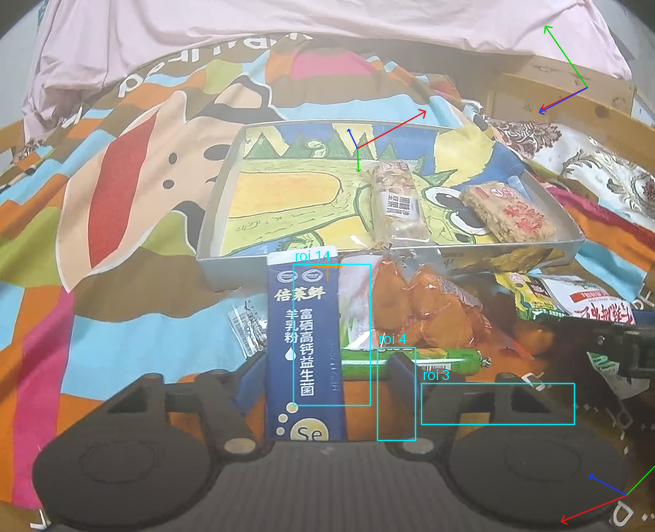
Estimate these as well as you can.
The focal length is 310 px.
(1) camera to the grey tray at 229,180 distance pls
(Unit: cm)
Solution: 29.4
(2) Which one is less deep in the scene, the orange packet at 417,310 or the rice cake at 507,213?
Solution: orange packet
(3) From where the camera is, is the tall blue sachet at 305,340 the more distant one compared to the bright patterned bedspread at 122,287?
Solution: nope
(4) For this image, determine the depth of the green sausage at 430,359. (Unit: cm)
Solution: 16.5
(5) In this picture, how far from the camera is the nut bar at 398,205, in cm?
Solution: 24.1
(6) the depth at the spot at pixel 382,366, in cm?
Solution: 16.5
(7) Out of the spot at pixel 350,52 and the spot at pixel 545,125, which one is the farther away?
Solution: spot at pixel 350,52
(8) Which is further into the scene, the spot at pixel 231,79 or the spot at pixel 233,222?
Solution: spot at pixel 231,79
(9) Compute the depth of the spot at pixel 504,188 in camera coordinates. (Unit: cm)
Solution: 29.4
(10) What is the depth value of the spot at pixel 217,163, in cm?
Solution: 33.5
